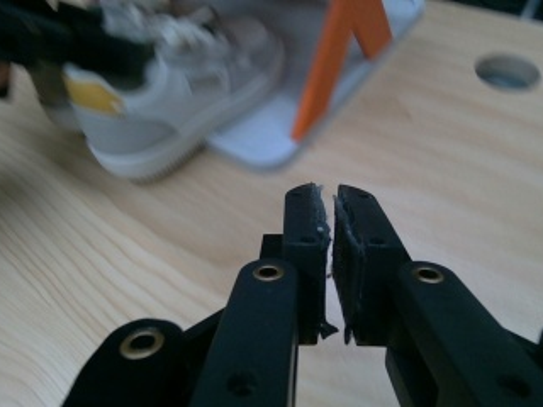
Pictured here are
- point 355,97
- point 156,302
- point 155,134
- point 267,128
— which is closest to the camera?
point 156,302

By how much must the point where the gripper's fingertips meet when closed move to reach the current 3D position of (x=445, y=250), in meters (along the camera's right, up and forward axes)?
(0.082, -0.020, 0.092)

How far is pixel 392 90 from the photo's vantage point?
0.941 feet

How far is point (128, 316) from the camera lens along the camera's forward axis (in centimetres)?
20.5

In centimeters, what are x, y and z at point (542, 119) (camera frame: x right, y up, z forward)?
(19.5, 6.1, 25.1)

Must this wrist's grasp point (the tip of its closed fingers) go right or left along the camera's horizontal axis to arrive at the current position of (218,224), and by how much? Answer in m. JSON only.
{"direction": "left", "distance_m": 0.049}

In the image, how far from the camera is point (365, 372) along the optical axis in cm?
17.3

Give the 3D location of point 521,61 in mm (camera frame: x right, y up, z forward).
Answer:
(208, 118, 291)

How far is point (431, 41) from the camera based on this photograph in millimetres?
319

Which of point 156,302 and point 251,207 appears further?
point 251,207

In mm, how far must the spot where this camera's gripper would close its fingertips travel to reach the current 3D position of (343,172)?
140

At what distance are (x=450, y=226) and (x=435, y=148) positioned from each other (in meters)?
0.063

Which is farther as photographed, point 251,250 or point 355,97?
point 355,97

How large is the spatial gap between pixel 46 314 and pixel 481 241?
9.76 inches

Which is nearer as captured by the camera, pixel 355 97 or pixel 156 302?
pixel 156 302

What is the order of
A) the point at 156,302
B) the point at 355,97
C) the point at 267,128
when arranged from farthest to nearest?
1. the point at 355,97
2. the point at 267,128
3. the point at 156,302

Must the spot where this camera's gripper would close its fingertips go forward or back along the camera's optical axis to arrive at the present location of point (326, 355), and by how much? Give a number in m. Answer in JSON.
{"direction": "forward", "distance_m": 0.068}

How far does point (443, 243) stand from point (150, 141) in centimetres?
18.6

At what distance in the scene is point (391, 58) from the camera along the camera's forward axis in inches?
12.25

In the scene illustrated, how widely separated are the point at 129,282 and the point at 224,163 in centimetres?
9.9

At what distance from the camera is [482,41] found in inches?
12.30

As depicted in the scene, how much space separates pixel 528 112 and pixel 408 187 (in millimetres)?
118

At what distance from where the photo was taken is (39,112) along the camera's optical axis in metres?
0.322

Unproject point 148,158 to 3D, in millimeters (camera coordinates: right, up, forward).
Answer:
(-78, 29, 239)

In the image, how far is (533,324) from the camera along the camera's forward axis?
0.174 meters

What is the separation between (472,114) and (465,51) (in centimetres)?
8.1

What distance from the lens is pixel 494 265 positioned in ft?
0.636
